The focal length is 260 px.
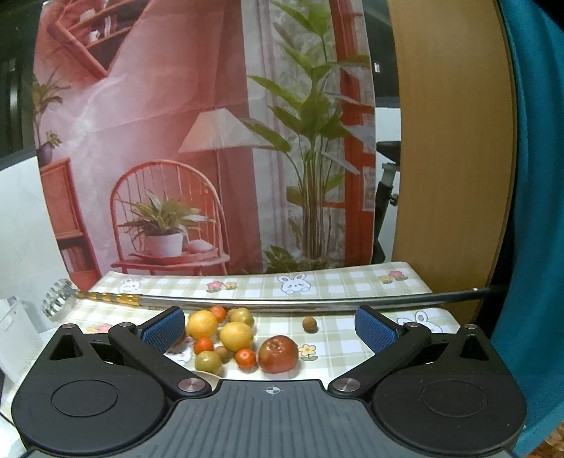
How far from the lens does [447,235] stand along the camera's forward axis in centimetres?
55.7

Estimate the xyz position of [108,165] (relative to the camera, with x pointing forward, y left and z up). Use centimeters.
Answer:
(74.2, 54.8, 27.8)

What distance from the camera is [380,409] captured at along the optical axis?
0.151 feet

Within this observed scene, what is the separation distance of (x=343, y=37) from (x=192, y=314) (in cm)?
87.9

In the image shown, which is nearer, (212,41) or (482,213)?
(482,213)

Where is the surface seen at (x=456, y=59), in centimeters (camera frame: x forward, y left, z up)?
(37.2, -42.6, 43.0)

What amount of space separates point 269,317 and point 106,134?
2.520 ft

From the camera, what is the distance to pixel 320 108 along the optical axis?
27.72 inches

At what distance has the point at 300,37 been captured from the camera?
60.4 cm

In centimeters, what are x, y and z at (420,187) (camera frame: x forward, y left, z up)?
(59.3, -38.5, 15.4)

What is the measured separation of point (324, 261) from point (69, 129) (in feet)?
3.452

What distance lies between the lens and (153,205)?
2.666 feet

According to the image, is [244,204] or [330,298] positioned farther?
[244,204]

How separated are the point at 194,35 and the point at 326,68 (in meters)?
0.418

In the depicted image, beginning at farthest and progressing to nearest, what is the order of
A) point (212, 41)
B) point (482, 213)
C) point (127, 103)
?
point (127, 103) > point (212, 41) > point (482, 213)

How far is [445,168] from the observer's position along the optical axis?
20.25 inches

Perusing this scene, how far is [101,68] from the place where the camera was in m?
0.596

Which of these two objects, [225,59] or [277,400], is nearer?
[277,400]

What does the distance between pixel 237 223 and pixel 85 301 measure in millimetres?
538

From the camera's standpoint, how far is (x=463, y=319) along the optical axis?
0.547m

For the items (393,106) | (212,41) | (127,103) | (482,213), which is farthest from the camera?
(393,106)

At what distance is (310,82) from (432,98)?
0.360 m

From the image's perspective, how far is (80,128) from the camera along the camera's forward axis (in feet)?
2.211
